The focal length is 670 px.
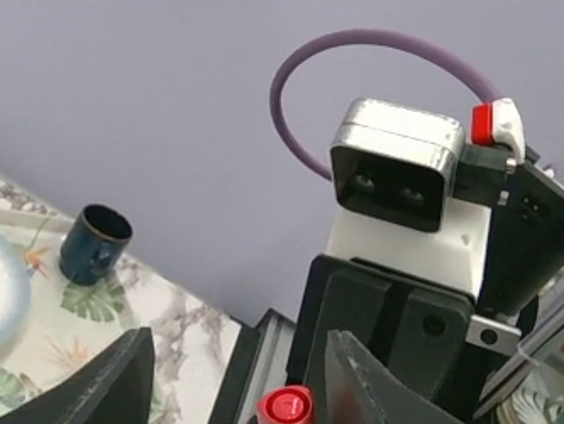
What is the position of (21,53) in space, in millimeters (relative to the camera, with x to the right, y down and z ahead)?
(-331, -200, 845)

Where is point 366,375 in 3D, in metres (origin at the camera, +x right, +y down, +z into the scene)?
(0.014, 0.027, 0.110)

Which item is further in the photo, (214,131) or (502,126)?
(214,131)

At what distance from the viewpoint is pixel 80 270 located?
75.6cm

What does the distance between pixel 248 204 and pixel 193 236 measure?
0.092 meters

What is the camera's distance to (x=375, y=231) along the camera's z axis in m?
0.250

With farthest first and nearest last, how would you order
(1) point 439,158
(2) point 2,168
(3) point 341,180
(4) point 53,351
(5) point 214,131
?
(2) point 2,168, (5) point 214,131, (4) point 53,351, (3) point 341,180, (1) point 439,158

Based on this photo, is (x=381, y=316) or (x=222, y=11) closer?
(x=381, y=316)

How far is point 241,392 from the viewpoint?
78.5 cm

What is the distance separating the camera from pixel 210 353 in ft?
2.663

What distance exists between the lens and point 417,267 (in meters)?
0.244

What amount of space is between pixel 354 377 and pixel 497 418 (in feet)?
3.228

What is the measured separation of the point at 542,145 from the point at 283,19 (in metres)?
0.351

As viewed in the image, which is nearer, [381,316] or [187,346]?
[381,316]

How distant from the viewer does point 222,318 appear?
2.895 feet

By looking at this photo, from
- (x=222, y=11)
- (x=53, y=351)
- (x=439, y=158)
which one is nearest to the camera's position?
(x=439, y=158)

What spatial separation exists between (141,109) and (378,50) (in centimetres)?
30.3

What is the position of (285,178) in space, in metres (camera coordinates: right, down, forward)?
(0.004, -0.041, 0.860)

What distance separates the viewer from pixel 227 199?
880 millimetres

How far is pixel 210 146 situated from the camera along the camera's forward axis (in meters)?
0.856

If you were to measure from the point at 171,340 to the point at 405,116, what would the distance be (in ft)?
2.019

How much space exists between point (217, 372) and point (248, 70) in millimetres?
366

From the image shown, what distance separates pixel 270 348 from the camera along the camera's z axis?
2.902 feet
